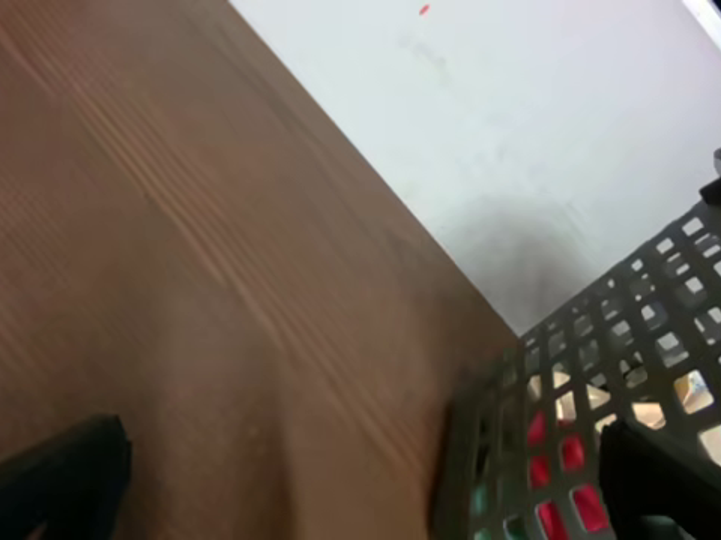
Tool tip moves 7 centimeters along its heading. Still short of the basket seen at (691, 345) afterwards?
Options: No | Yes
Yes
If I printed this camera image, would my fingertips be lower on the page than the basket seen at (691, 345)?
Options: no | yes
yes
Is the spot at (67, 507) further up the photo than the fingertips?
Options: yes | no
no
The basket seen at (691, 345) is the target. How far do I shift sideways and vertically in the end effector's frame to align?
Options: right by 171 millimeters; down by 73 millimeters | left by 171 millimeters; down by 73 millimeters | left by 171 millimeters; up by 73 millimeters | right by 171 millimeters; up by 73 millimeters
right by 171 millimeters; down by 73 millimeters
